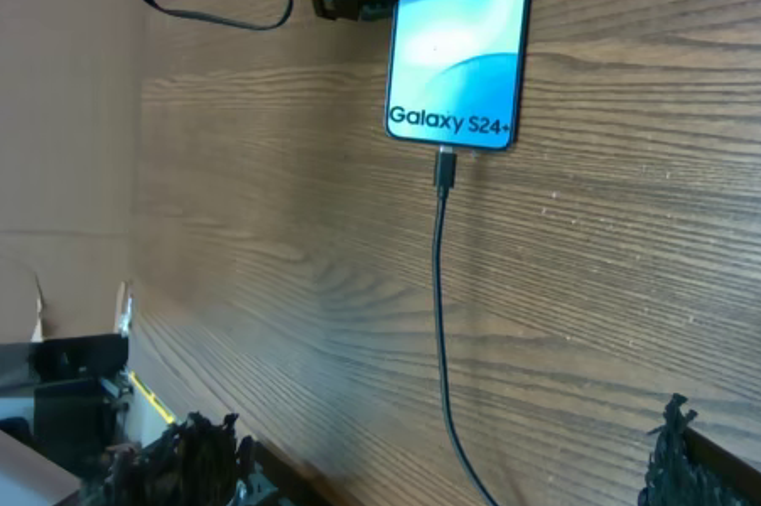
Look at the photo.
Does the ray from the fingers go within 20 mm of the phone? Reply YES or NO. NO.
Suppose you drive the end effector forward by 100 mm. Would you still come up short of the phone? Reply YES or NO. YES.
